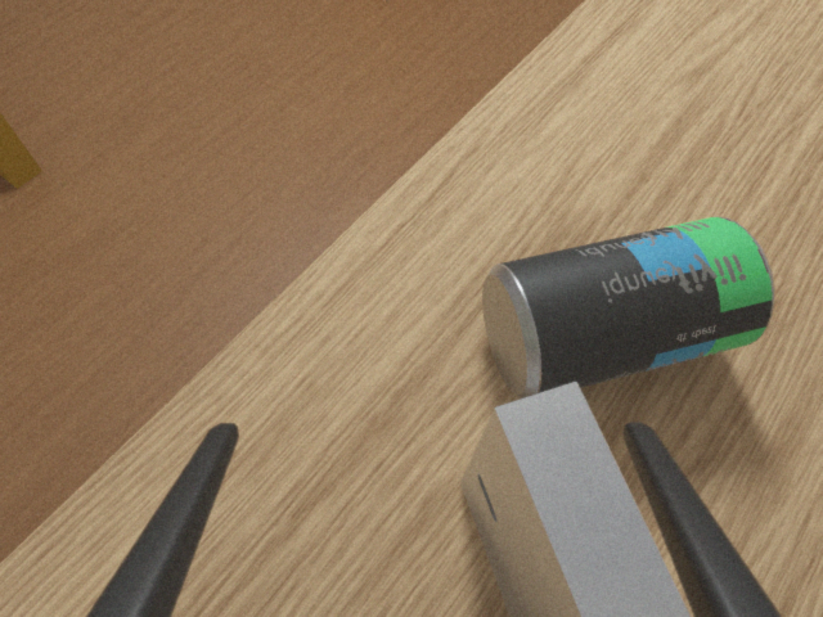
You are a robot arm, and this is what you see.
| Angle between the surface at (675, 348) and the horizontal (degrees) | 71 |
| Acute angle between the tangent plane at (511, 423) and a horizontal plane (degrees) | 1 |
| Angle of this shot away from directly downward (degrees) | 28 |
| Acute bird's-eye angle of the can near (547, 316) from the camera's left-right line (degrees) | 15 |
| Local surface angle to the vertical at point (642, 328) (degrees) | 47 |
